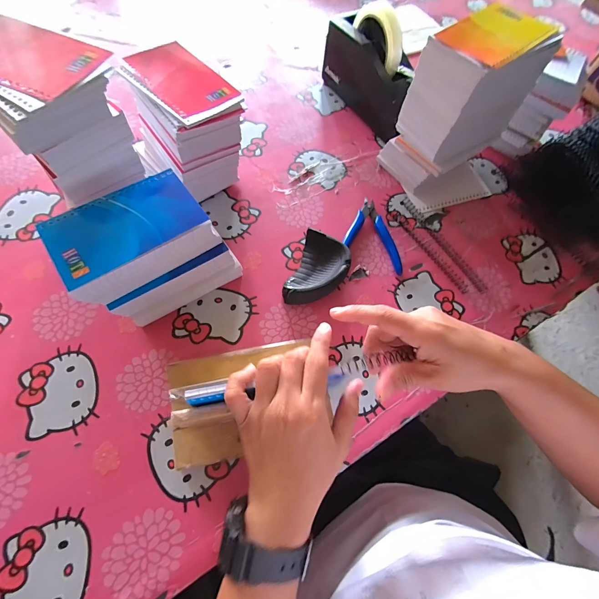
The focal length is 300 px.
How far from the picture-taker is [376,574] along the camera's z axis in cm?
24.7

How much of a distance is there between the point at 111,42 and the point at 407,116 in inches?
22.53

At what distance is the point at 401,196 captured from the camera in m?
0.444

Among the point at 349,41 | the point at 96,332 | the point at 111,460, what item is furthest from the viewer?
the point at 349,41

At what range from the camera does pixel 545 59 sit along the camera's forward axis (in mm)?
339

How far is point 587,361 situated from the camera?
4.022 ft

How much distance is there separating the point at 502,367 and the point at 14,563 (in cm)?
43.5

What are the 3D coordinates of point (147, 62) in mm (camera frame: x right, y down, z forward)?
(-180, -281, 352)

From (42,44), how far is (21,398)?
1.094ft

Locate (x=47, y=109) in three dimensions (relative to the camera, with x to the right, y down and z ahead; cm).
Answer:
(-20.2, -15.2, 23.8)

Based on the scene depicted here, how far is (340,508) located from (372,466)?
0.207ft

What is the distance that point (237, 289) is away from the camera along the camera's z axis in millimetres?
369

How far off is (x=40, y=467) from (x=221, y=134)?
0.394 metres

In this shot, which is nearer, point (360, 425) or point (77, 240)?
point (77, 240)

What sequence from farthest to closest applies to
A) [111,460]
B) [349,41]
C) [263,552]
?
1. [349,41]
2. [111,460]
3. [263,552]

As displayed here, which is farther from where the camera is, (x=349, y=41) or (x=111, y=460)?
(x=349, y=41)

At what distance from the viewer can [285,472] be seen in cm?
21.5

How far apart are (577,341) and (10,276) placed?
180.6 centimetres

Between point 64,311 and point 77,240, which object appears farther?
point 64,311

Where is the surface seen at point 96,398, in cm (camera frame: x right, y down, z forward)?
(-21.1, 10.3, 31.0)

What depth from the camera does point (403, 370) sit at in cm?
23.4

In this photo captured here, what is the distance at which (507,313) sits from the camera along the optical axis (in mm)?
380

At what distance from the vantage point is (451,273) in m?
0.393
